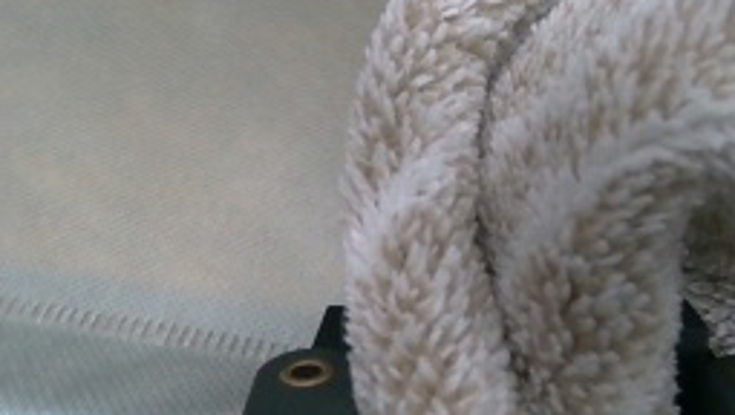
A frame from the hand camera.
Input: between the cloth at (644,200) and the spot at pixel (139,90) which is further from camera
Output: the spot at pixel (139,90)
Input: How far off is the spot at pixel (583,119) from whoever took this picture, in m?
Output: roughly 0.068 meters
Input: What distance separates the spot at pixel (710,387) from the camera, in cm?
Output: roughly 6.5 centimeters
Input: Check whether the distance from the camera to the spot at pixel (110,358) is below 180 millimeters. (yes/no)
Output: yes
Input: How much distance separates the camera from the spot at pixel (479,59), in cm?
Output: roughly 7.7 centimeters
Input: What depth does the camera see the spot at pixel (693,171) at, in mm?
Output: roughly 62 millimeters
